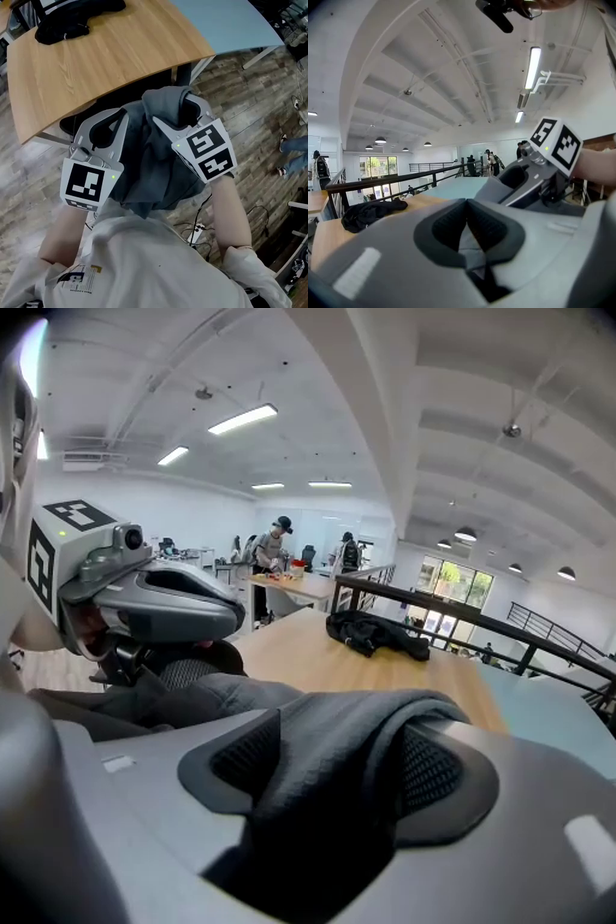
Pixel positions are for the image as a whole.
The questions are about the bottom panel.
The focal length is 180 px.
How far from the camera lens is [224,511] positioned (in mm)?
5505

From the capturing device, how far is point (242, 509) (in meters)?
5.949

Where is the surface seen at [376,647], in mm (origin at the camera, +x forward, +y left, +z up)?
(857, -344, -155)

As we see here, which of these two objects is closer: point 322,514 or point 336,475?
point 336,475

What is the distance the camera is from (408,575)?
6.296 m

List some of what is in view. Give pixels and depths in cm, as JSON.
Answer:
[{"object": "chair", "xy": [281, 603], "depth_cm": 174.8}]

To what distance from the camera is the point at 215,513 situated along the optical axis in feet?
17.448

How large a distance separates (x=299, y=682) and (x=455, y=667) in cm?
88.9

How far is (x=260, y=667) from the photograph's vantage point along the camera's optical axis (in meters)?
0.678

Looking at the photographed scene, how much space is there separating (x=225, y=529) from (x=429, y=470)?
6276 mm

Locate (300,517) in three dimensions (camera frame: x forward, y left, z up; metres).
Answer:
(5.774, 0.322, 3.330)

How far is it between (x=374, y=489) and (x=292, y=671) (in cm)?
582.6

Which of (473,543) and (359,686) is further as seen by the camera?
(473,543)

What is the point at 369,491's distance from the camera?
15.033ft

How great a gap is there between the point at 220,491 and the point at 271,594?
572.6 cm

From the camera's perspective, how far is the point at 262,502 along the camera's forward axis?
19.839ft

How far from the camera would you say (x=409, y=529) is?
18.289 feet

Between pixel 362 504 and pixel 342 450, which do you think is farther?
pixel 362 504
